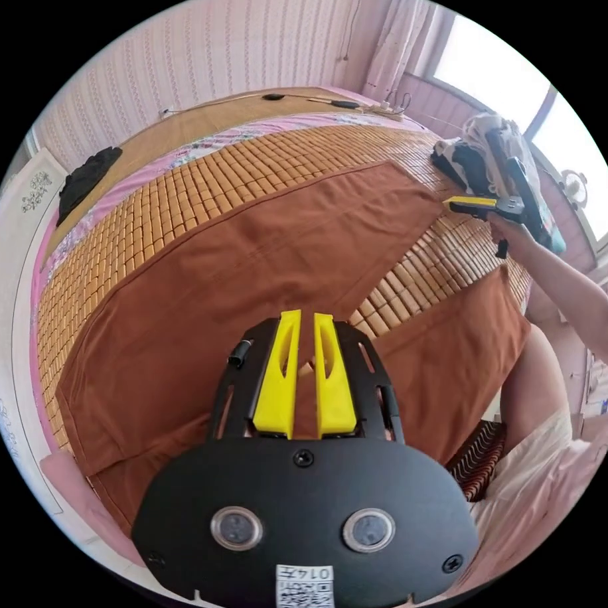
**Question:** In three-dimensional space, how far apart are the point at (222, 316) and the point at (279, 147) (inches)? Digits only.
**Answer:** 22

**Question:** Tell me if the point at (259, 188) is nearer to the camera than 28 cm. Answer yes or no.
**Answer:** no

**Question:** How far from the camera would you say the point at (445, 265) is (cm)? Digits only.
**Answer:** 35

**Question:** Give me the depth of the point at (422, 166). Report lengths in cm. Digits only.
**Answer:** 52

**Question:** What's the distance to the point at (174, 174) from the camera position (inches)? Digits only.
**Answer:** 16

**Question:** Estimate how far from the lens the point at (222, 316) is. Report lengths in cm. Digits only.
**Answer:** 27

